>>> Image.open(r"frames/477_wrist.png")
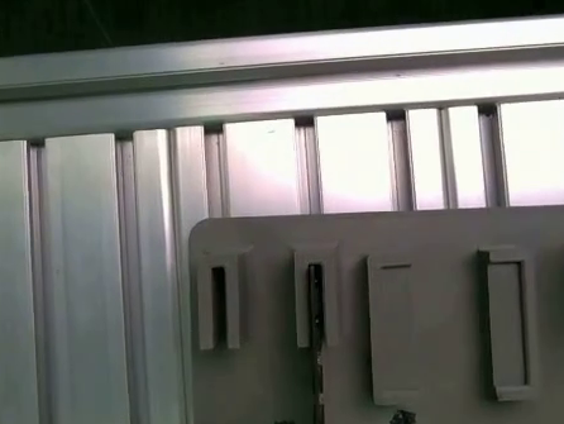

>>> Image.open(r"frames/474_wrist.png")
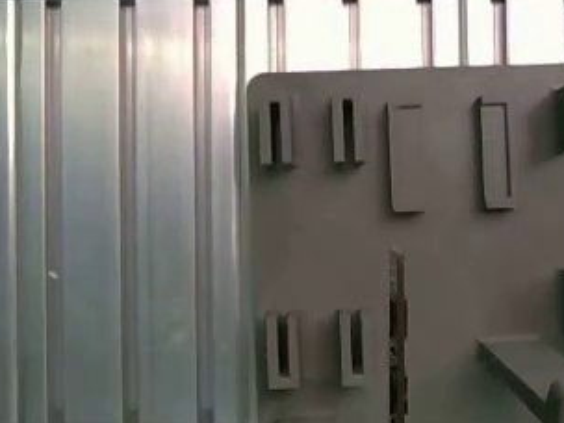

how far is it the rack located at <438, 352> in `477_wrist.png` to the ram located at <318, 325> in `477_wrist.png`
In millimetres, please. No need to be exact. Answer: 55 millimeters
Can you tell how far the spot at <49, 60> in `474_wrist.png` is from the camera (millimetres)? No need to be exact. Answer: 401 millimeters
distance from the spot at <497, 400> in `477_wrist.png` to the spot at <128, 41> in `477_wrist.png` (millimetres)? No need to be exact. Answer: 985 millimeters
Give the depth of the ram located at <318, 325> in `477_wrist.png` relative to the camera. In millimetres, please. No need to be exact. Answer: 186 millimeters
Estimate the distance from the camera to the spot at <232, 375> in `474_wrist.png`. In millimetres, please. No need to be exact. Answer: 390 millimeters
